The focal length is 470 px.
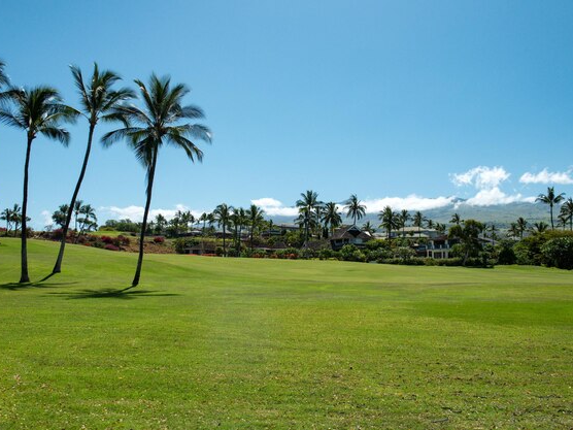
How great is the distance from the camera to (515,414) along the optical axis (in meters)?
7.88

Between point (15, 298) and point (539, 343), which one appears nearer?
point (539, 343)

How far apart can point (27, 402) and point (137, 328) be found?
6179 mm

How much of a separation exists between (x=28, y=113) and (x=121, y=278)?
12379 mm

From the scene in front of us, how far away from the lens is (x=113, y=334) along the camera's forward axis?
501 inches

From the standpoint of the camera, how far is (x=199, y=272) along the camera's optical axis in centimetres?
4125

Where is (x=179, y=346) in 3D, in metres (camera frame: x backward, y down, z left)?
(-11.48, 3.23, 2.61)

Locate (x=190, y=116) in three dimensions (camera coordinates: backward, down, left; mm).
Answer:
(-31289, -6596, 6429)

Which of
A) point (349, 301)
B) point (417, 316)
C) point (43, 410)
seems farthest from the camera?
point (349, 301)

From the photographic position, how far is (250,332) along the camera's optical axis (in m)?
13.7

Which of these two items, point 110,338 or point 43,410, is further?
point 110,338

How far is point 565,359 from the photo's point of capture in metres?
11.5

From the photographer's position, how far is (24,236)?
28.1 metres

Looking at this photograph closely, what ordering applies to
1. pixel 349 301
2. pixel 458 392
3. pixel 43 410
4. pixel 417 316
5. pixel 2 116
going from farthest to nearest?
pixel 2 116 > pixel 349 301 > pixel 417 316 > pixel 458 392 > pixel 43 410

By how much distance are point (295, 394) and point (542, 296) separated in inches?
859

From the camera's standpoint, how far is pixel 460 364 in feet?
35.5

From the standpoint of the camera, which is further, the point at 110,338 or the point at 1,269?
the point at 1,269

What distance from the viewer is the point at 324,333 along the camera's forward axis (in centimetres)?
1390

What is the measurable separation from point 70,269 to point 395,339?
28.8 metres

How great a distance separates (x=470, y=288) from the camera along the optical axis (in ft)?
102

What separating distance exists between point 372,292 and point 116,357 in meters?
19.6

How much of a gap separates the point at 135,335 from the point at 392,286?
23415 millimetres

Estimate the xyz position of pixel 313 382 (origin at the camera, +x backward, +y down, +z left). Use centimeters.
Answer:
(-918, 325, -53)
